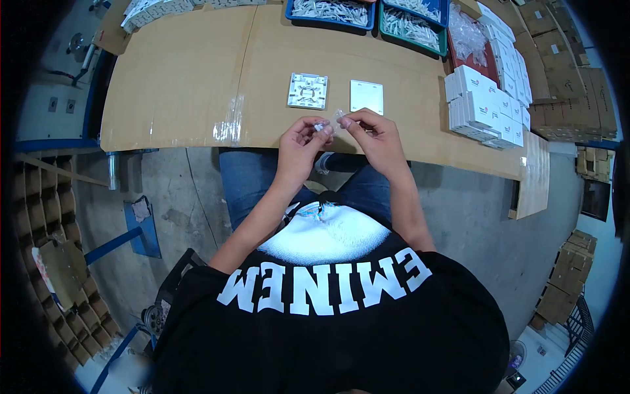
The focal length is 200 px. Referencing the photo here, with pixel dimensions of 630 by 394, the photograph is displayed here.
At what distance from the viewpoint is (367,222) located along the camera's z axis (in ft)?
1.17

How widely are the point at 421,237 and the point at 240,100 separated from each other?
50.3 centimetres

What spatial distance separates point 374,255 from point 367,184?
0.790 feet

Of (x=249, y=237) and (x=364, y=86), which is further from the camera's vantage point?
(x=364, y=86)

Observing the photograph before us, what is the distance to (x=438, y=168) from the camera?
4.067ft

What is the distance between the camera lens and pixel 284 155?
340mm

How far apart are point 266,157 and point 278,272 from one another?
12.57 inches

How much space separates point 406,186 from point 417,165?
1010 millimetres

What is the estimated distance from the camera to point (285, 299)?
24.1cm

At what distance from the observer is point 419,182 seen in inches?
49.69

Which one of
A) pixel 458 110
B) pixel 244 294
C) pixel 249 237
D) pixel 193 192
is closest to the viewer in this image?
pixel 244 294

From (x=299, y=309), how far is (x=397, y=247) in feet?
0.68

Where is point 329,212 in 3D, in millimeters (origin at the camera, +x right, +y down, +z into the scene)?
(18, 40, 363)

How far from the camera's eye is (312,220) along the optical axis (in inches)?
14.02

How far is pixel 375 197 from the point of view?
18.73 inches

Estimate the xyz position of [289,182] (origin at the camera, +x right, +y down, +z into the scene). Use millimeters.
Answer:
(-52, -14, 337)

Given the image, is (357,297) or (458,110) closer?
(357,297)

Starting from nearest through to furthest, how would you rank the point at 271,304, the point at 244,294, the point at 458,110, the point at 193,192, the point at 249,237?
1. the point at 271,304
2. the point at 244,294
3. the point at 249,237
4. the point at 458,110
5. the point at 193,192

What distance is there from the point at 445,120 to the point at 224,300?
0.68m

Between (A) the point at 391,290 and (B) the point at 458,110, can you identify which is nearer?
(A) the point at 391,290

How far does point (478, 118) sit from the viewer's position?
0.37 metres

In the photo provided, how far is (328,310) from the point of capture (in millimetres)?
242

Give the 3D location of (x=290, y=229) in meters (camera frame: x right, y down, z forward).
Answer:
(-0.048, 0.064, 0.324)
